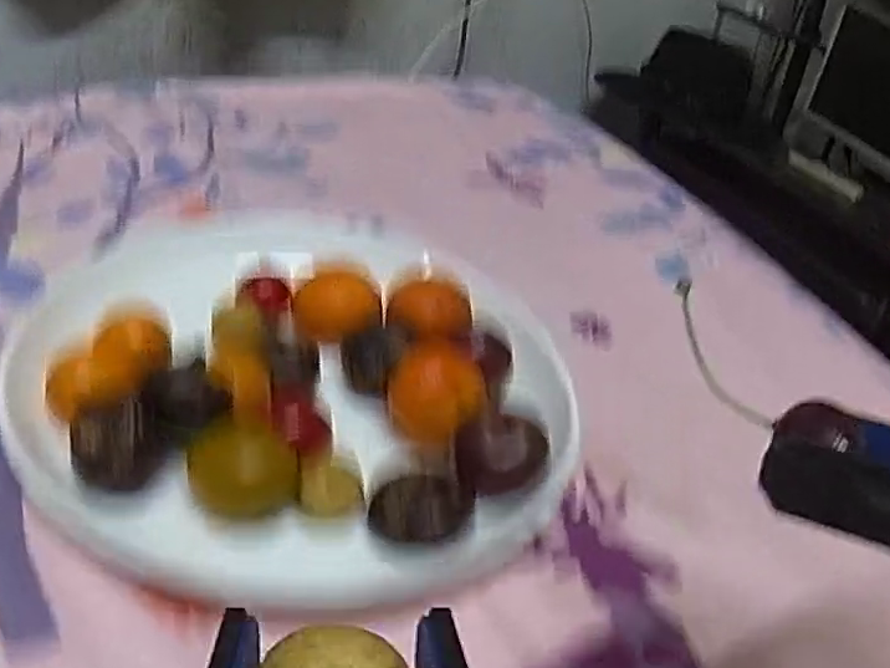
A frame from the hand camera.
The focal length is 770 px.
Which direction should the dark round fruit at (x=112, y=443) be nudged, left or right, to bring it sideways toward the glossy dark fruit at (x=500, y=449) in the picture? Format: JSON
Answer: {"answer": "right"}
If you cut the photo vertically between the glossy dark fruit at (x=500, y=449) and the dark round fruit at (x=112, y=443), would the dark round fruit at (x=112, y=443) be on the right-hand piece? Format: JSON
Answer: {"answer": "no"}
